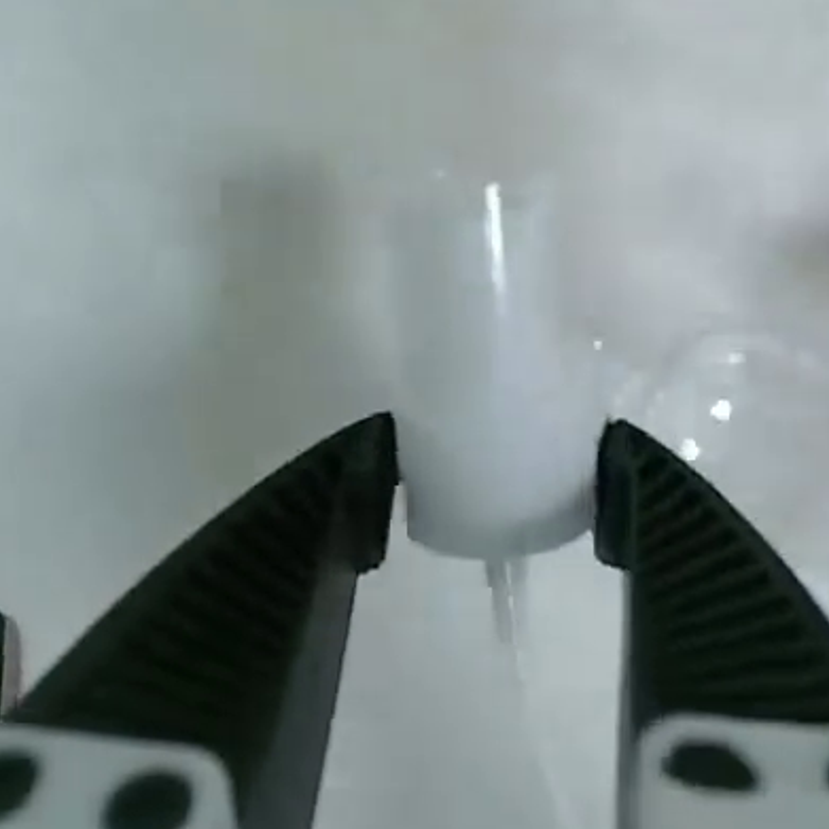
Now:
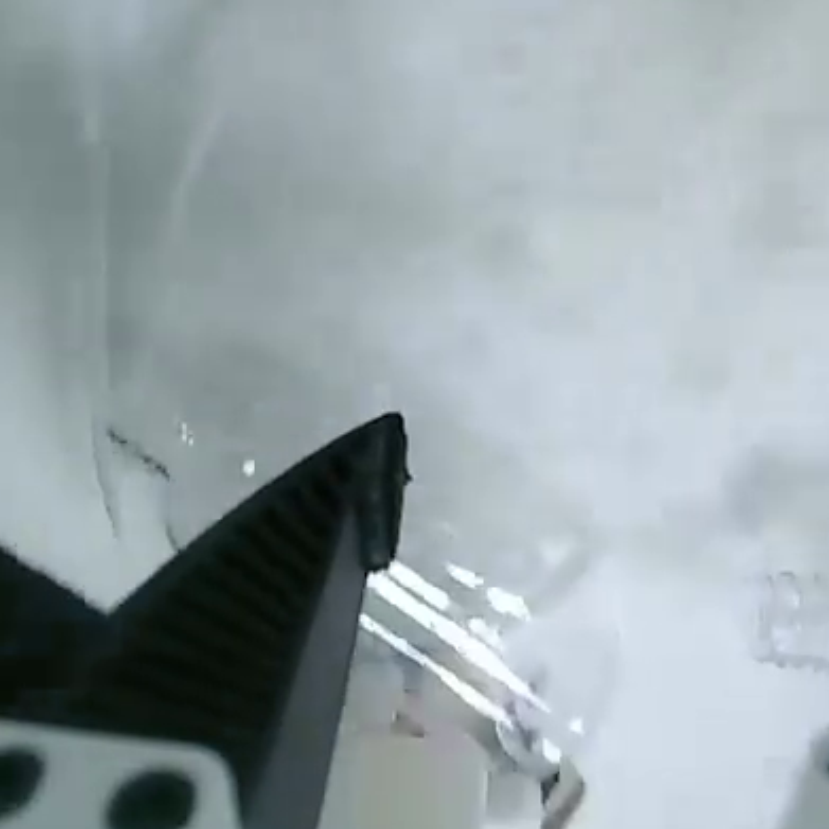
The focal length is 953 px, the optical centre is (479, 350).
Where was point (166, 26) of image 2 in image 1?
hidden
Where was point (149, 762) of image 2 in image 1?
on the gripper
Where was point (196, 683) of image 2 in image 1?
on the gripper
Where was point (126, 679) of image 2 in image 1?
on the gripper
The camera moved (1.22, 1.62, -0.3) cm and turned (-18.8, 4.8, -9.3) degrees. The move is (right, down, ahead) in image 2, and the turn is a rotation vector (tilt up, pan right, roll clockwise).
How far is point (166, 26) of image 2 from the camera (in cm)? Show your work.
Same point in image 1: hidden, so can't triangulate
Estimated depth ≈ 15.9 cm
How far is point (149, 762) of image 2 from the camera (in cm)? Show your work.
Same point in image 1: it moves with the camera, so can't triangulate
Estimated depth ≈ 7.5 cm
